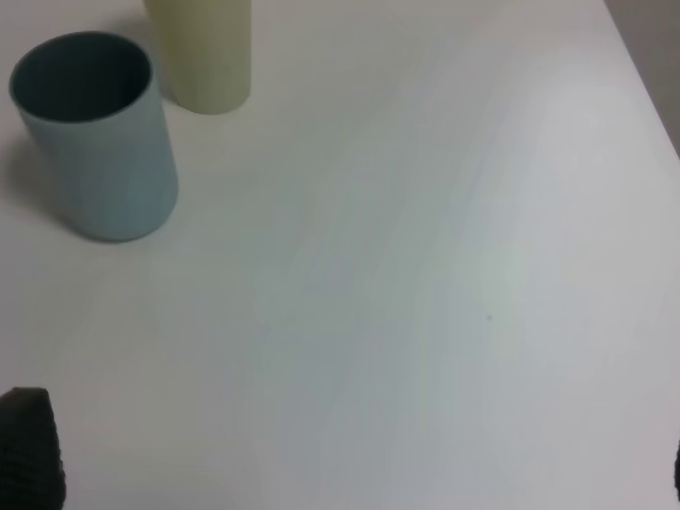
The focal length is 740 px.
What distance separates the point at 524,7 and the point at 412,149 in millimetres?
181

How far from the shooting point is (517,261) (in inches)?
16.97

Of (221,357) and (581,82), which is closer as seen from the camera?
(221,357)

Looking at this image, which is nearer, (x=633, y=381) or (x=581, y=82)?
(x=633, y=381)

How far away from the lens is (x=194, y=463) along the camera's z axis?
354mm

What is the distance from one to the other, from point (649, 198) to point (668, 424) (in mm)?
153

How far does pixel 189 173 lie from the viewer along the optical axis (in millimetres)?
467

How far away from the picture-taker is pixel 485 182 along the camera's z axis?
1.535 ft

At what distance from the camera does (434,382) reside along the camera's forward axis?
38.3cm

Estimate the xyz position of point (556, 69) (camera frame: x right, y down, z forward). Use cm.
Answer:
(15.5, -13.3, 53.4)

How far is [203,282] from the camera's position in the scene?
418 mm

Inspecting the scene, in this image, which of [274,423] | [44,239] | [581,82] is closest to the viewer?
[274,423]

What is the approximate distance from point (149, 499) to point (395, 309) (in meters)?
0.16

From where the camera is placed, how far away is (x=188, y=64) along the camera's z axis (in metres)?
0.46

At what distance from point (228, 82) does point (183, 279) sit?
13.8 centimetres

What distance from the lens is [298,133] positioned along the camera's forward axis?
49.1 centimetres

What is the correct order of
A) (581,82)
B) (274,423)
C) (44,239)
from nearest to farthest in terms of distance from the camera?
(274,423) < (44,239) < (581,82)

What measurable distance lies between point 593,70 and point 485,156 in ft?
0.40

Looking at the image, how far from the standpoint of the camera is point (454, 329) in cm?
40.2

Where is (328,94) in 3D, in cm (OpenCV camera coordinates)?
(-0.8, -11.1, 51.4)

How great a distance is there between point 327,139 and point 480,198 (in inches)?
4.22

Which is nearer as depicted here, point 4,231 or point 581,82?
point 4,231

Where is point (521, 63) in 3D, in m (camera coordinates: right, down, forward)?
(0.131, -0.138, 0.538)
